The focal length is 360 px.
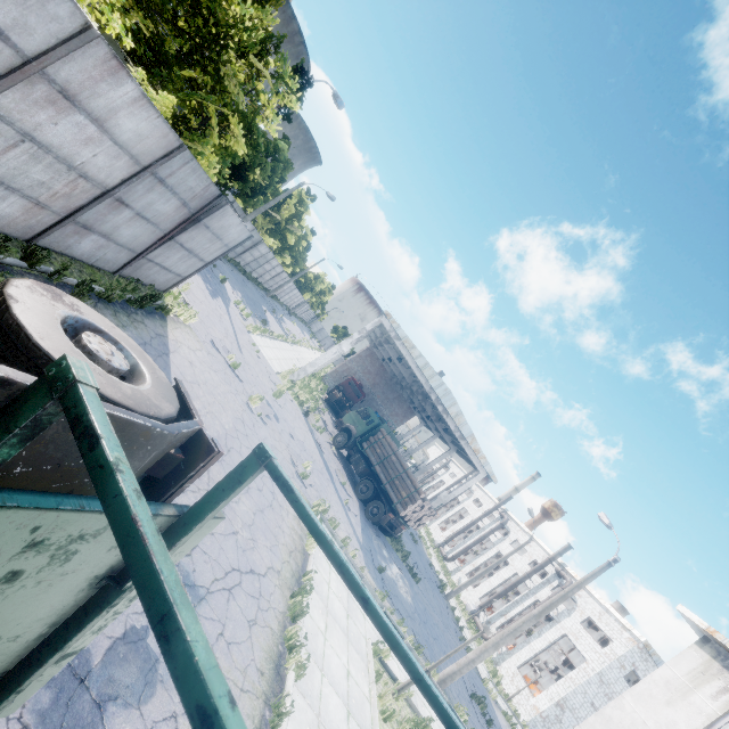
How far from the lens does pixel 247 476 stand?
2.43 meters

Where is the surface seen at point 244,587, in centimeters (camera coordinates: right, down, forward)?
(-235, 436, 714)

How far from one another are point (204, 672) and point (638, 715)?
13.3 meters

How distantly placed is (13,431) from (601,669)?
130 ft

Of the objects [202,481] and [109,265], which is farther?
[109,265]

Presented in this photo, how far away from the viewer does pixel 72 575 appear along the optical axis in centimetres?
208

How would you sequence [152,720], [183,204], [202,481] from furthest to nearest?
[183,204] → [202,481] → [152,720]

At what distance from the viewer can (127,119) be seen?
6.27 metres

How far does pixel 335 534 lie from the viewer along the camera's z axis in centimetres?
1380

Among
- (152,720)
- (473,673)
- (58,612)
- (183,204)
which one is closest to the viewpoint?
(58,612)

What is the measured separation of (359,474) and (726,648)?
17004 millimetres

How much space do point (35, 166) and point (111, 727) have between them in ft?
26.1

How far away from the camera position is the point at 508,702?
27625mm

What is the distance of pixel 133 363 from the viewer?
9.22 feet

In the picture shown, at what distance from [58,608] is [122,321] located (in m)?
8.38

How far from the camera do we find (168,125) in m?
6.88

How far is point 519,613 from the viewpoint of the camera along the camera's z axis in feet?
118

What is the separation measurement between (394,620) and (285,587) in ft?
27.7

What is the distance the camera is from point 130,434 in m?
2.04

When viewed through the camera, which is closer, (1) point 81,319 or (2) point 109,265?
(1) point 81,319

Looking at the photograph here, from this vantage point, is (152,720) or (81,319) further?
(152,720)

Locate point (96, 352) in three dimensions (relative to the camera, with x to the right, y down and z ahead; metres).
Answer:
(-1.73, -0.08, 2.35)

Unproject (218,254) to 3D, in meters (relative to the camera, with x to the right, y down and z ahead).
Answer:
(-5.14, -3.86, 12.80)
